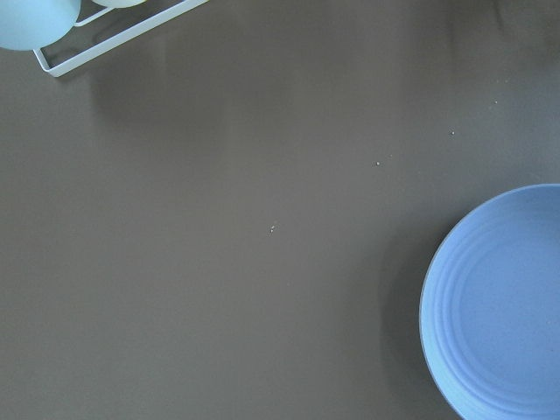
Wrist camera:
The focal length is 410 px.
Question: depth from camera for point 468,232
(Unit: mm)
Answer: 350 millimetres

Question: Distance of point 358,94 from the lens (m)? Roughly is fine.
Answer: 0.37 metres

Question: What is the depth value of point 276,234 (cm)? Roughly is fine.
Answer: 36 centimetres

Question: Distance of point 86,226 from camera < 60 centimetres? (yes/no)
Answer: yes

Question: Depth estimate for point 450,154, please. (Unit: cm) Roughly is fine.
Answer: 37 centimetres

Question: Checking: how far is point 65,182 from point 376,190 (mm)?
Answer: 280 millimetres

